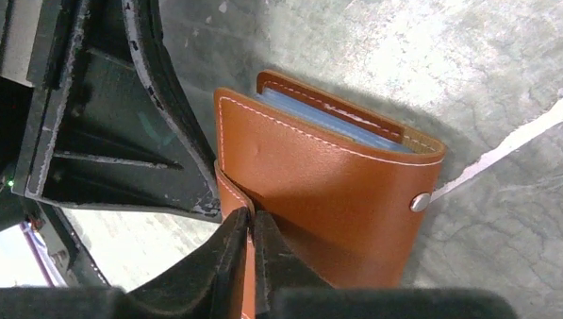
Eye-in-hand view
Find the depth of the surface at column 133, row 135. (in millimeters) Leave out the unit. 155
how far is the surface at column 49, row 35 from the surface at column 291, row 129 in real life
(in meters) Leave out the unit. 0.073
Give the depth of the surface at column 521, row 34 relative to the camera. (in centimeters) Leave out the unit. 9.7
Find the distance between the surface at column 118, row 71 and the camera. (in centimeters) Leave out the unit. 14.0
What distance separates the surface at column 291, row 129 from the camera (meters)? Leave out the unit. 0.129
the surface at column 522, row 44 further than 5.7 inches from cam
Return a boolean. False
